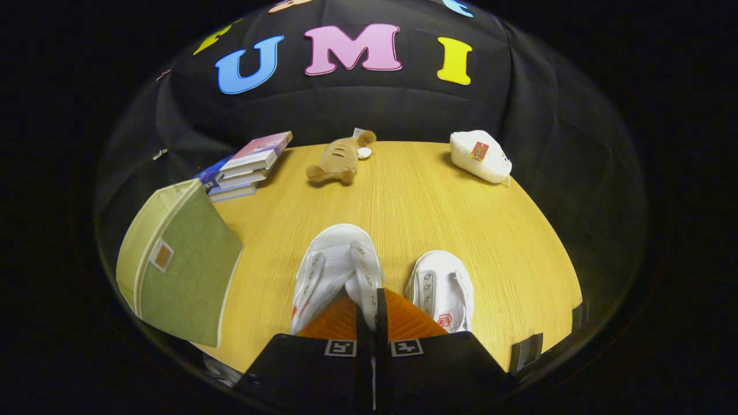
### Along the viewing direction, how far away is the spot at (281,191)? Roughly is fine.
It's roughly 44 cm from the lens.

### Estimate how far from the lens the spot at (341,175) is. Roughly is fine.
The spot at (341,175) sits about 44 cm away.

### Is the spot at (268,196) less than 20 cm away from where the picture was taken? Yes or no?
no

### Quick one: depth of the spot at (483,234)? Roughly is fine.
32 cm or so.

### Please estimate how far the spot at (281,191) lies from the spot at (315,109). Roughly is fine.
My estimate is 41 cm.

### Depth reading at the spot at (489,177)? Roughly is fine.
43 cm from the camera.

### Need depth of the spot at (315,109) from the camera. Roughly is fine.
58 cm, roughly.

